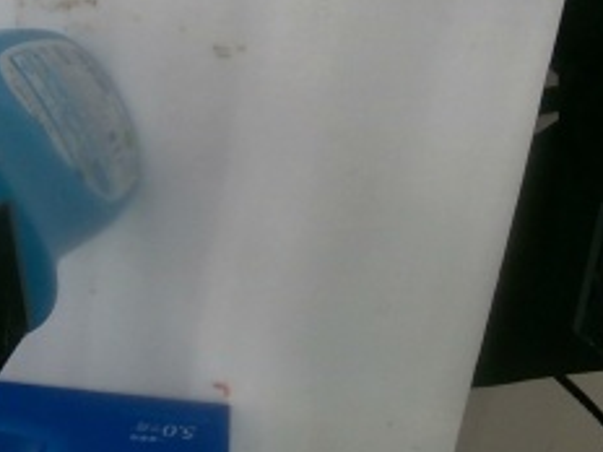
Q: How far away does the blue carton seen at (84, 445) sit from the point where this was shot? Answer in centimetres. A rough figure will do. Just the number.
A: 28
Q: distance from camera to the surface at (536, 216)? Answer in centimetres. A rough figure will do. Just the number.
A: 40
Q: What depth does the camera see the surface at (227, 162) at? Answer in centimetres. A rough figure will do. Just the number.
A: 29
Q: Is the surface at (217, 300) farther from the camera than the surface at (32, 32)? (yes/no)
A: yes
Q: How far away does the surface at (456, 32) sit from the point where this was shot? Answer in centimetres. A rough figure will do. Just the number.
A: 28
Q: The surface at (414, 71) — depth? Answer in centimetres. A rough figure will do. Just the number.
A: 28
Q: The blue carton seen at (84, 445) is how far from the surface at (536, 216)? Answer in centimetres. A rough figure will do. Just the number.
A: 31
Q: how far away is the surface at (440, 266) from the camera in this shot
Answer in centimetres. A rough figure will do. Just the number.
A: 32
